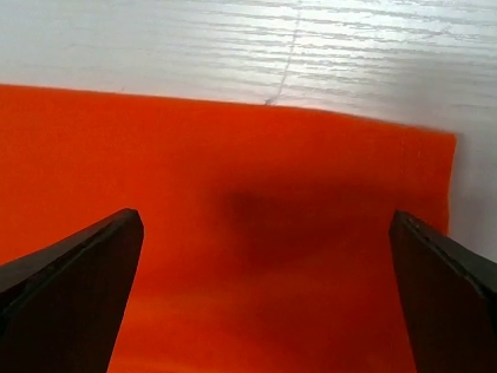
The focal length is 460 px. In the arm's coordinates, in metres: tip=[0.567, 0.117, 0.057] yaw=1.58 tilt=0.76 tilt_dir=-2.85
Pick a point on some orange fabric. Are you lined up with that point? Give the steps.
Orange fabric: pixel (262, 335)
Going straight down, the gripper lands at: (294, 194)
Offset right in the picture ≈ -0.011 m
Offset up in the picture ≈ -0.060 m
Picture right, in the arm's axes = (cos(yaw), sin(yaw)) = (cos(1.58), sin(1.58)) = (-0.009, 1.000)
Picture up, in the arm's axes = (-sin(yaw), cos(yaw)) = (-1.000, -0.009)
Move = offset right × picture right + offset up × picture up = -0.011 × (-0.009, 1.000) + (-0.060) × (-1.000, -0.009) = (0.060, -0.010) m
New position = tip + move = (0.567, 0.117) + (0.060, -0.010) = (0.627, 0.107) m
Distance to move = √(0.060² + (-0.010)²) = 0.061 m
Lined up (within 0.02 m)? 0.061 ≥ 0.02, so no
